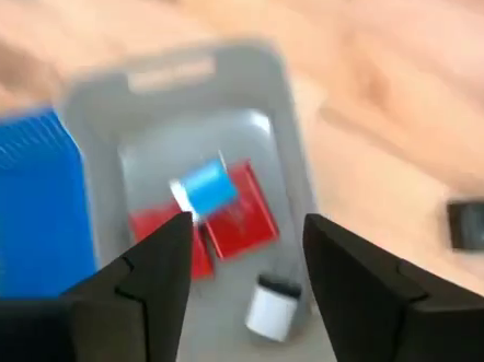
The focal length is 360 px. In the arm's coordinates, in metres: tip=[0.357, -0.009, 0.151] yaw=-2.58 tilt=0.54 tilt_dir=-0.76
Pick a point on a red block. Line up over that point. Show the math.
Red block: at (238, 222)
Where the gripper would land: (260, 227)
Offset right in the picture ≈ -0.015 m
Offset up in the picture ≈ 0.003 m
Picture right, in the arm's axes = (cos(yaw), sin(yaw)) = (cos(-2.58), sin(-2.58)) = (-0.846, -0.533)
Picture up, in the arm's axes = (-sin(yaw), cos(yaw)) = (0.533, -0.846)
Move = offset right × picture right + offset up × picture up = -0.015 × (-0.846, -0.533) + 0.003 × (0.533, -0.846) = (0.014, 0.005) m
New position = tip + move = (0.357, -0.009) + (0.014, 0.005) = (0.371, -0.004) m
Distance to move = √(0.014² + 0.005²) = 0.015 m
Lined up already (within 0.02 m)? 0.015 < 0.02, so yes
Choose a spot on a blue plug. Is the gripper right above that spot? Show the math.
Blue plug: at (207, 185)
Where the gripper would land: (260, 227)
Offset right in the picture ≈ -0.031 m
Offset up in the picture ≈ 0.026 m
Picture right, in the arm's axes = (cos(yaw), sin(yaw)) = (cos(-2.58), sin(-2.58)) = (-0.846, -0.533)
Picture up, in the arm's axes = (-sin(yaw), cos(yaw)) = (0.533, -0.846)
Move = offset right × picture right + offset up × picture up = -0.031 × (-0.846, -0.533) + 0.026 × (0.533, -0.846) = (0.040, -0.005) m
New position = tip + move = (0.357, -0.009) + (0.040, -0.005) = (0.397, -0.014) m
Distance to move = √(0.040² + (-0.005)²) = 0.040 m
Lined up (within 0.02 m)? 0.040 ≥ 0.02, so no
